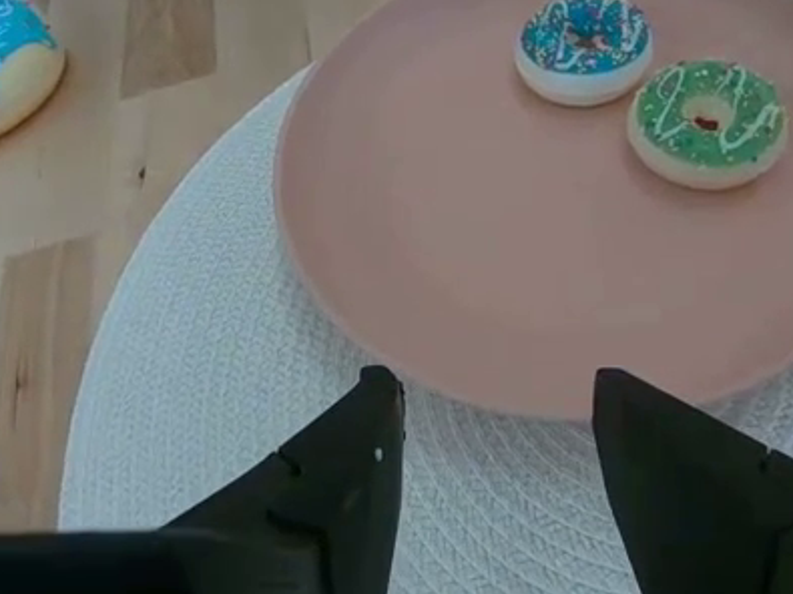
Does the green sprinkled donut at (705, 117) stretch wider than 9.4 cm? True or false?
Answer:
false
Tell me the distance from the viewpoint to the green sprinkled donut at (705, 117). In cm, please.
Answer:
21.4 cm
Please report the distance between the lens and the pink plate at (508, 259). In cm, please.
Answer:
21.2 cm
